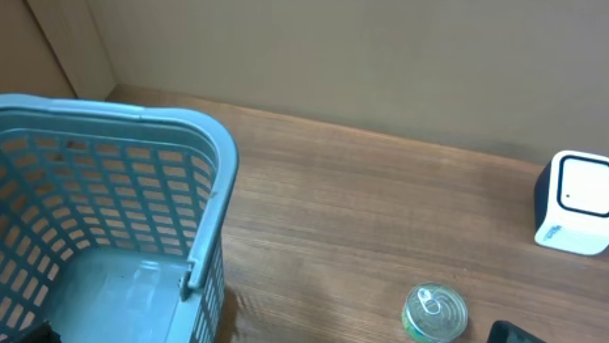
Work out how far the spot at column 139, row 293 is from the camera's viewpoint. 54.7cm.
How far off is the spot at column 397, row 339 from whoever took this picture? 54.4cm.
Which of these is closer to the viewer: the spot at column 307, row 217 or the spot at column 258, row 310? The spot at column 258, row 310.
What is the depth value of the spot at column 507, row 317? 56.7cm.
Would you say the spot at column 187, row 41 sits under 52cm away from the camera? No.
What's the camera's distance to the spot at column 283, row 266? 60.9cm.
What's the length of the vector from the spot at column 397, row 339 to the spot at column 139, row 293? 34.5cm.
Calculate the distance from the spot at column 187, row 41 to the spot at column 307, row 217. 38.0cm.
